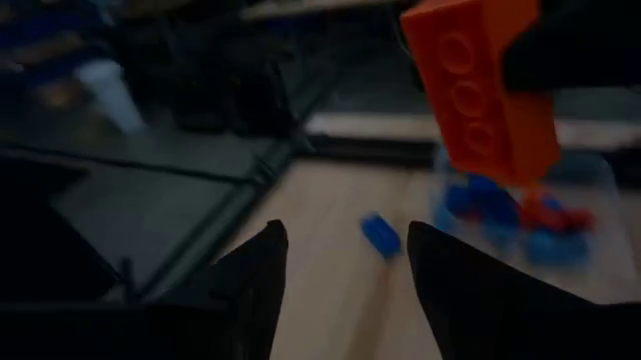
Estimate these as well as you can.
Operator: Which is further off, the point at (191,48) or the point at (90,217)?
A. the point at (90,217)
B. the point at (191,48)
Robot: B.
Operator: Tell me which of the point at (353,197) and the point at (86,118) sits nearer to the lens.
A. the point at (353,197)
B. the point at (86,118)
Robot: A.
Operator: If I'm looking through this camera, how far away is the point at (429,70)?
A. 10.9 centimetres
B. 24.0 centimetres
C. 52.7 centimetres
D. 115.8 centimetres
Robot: A.
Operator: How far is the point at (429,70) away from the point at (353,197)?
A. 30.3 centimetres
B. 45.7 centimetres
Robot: B.
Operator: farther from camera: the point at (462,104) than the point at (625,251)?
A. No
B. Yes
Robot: A.
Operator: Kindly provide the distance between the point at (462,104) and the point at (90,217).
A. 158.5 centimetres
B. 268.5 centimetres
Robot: B.
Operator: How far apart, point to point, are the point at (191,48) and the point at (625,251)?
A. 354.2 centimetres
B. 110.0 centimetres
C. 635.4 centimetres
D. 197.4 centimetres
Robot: A.
